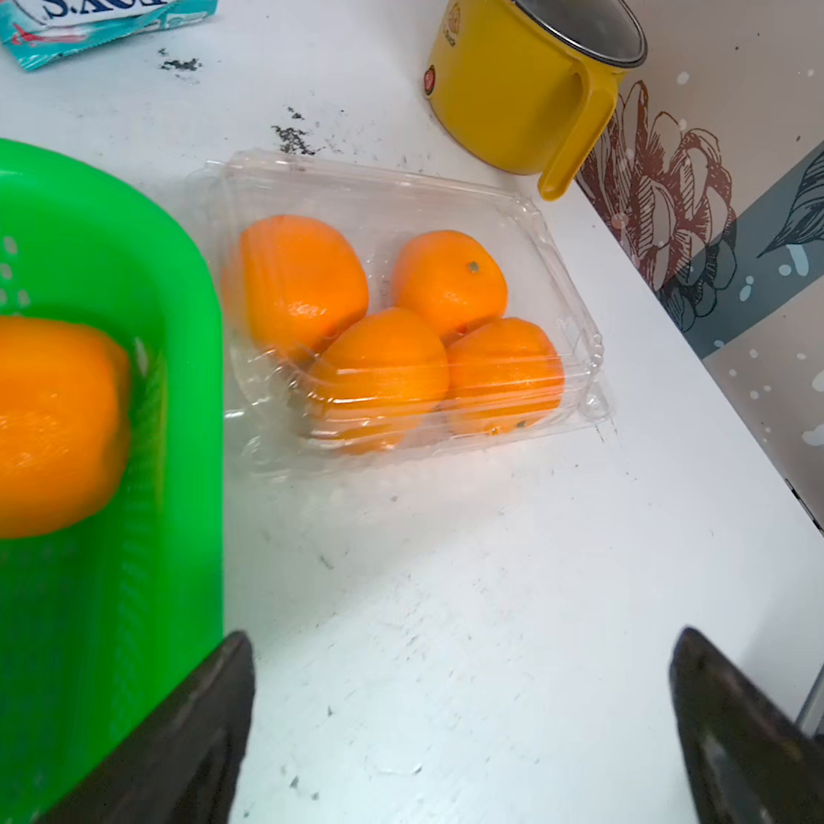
### Moving the lid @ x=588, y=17 away from the photo's centre by pulling: which side is the puller on, left or right?
right

### If the orange @ x=21, y=427 and the lid traded places in a tray, with the lid moving to where the orange @ x=21, y=427 is, which way in the image would the lid move, right or left?
left

### If you index the photo as a matrix with rows counted from the top, does the lid sit in an earlier row than the orange @ x=21, y=427?
yes

### If a radar at the camera scanned the scene, which of the orange @ x=21, y=427 or the lid would give the longer echo delay?
the lid

### If you push the orange @ x=21, y=427 sideways from its left side, as seen from the camera, does it move toward the gripper or away from the gripper?
toward the gripper

